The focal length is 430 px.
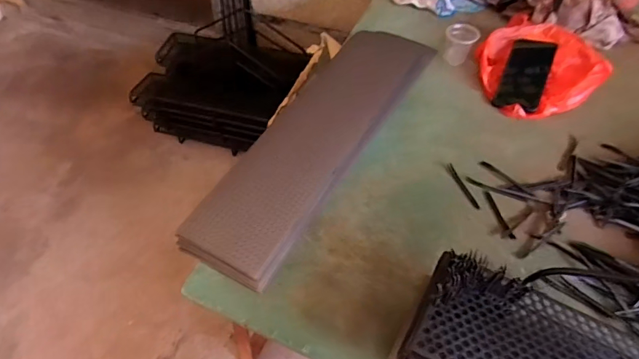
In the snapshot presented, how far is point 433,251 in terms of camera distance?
63.2cm

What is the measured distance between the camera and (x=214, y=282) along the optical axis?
56.9 centimetres

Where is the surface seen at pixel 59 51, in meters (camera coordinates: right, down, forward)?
(-1.114, -0.547, 1.734)

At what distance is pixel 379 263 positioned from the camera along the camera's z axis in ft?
2.027

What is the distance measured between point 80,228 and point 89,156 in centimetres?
28.5

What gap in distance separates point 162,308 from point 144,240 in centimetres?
22.3

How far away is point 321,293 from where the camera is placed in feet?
1.906

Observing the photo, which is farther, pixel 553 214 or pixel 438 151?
pixel 438 151

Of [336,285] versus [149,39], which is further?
[149,39]

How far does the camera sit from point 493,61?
0.875 m

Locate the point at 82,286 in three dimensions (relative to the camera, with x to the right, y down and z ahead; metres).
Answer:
(-0.673, 0.303, 1.143)

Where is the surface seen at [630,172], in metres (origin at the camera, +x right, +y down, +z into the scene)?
(0.462, -0.010, 0.691)

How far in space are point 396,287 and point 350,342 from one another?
0.336 ft

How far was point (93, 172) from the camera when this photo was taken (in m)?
1.371

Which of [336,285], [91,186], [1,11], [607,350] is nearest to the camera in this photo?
[607,350]

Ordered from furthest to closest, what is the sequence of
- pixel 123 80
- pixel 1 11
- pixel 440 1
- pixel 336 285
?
pixel 1 11, pixel 123 80, pixel 440 1, pixel 336 285

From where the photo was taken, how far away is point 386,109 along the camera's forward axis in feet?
2.529

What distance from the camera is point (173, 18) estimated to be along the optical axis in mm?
1659

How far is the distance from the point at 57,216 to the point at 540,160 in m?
1.325

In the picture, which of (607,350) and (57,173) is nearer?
(607,350)

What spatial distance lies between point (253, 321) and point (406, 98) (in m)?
0.479

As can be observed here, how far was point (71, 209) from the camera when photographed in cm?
130.1

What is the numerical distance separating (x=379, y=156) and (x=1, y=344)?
3.630 ft
